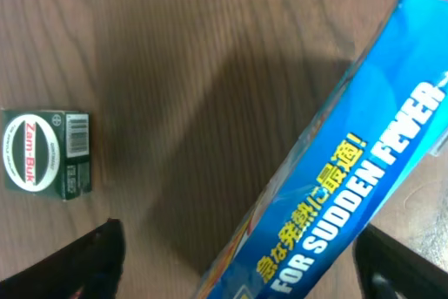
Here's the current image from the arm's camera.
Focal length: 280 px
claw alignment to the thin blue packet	39 millimeters right / 58 millimeters up
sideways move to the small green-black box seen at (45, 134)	134 millimeters left
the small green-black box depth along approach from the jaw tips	105 millimeters
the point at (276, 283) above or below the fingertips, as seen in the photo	below
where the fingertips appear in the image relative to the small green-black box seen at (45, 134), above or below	below
